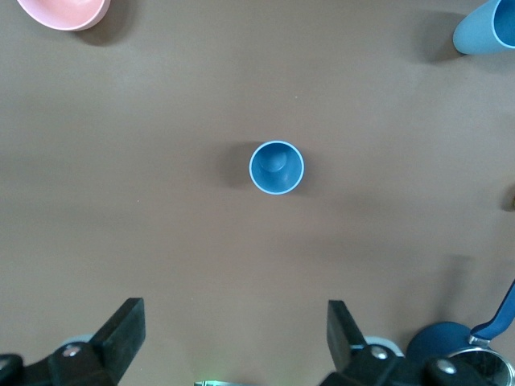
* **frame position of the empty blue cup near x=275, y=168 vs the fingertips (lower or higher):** higher
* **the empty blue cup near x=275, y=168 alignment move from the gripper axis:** right 43 mm, then up 60 mm
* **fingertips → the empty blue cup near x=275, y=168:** 405 mm
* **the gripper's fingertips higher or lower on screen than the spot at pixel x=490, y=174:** lower
